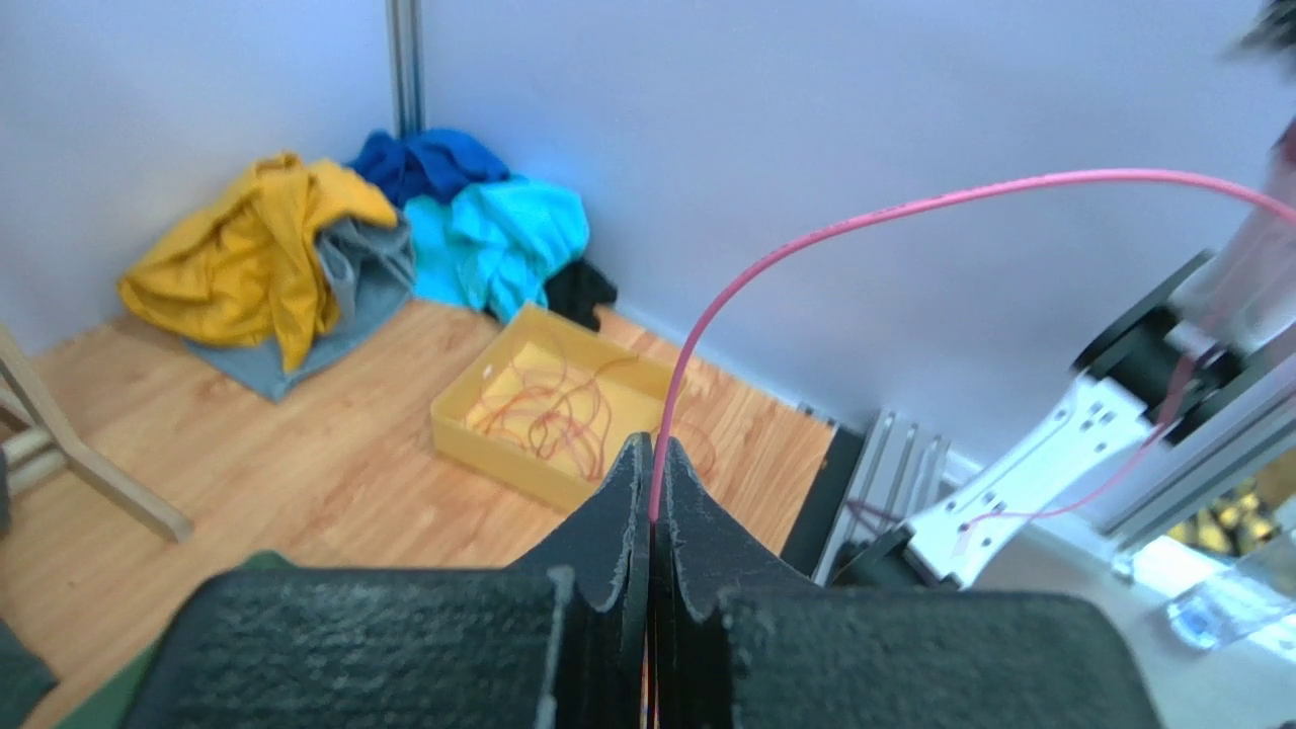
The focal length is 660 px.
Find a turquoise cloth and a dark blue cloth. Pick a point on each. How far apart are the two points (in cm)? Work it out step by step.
Turquoise cloth: pixel (497, 239), depth ≈ 76.2 cm
Dark blue cloth: pixel (433, 163), depth ≈ 79.5 cm
Offset across the image ≈ 13.1 cm
Depth offset = 79.5 − 76.2 = 3.3 cm
Total distance = √(offset across the image² + depth offset²) = √(13.1² + 3.3²) = 13.5 cm
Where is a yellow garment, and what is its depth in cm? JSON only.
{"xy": [227, 287], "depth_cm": 63.9}
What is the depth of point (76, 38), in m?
0.536
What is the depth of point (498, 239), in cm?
76.2
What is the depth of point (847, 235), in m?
0.703
